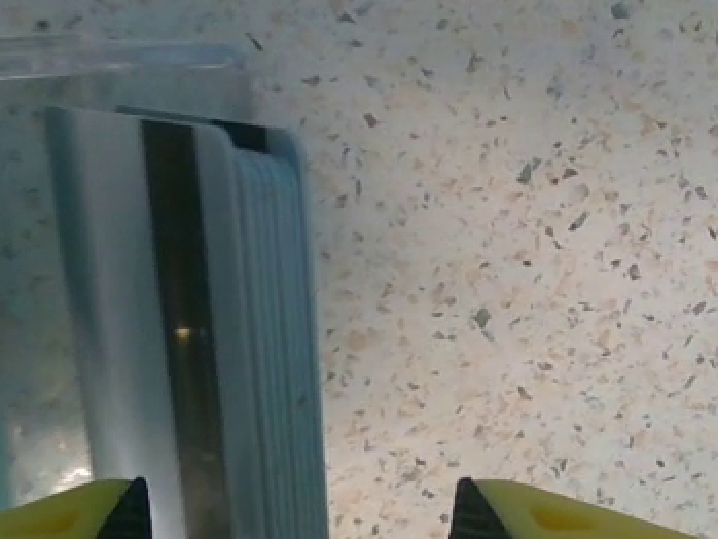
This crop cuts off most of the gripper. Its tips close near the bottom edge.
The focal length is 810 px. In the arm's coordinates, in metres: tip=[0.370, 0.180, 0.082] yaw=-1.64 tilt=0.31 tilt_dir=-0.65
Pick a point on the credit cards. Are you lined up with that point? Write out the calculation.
Credit cards: pixel (217, 336)
Where the gripper would land: (295, 496)
Error right in the picture ≈ -0.008 m
Error up in the picture ≈ 0.019 m
Picture right, in the arm's axes = (cos(yaw), sin(yaw)) = (cos(-1.64), sin(-1.64)) = (-0.069, -0.998)
Picture up, in the arm's axes = (-sin(yaw), cos(yaw)) = (0.998, -0.069)
Move = error right × picture right + error up × picture up = -0.008 × (-0.069, -0.998) + 0.019 × (0.998, -0.069) = (0.020, 0.007) m
Target = tip + move = (0.370, 0.180) + (0.020, 0.007) = (0.390, 0.187) m
Distance to move = √(0.020² + 0.007²) = 0.021 m
Lined up (within 0.02 m)? 0.021 ≥ 0.02, so no
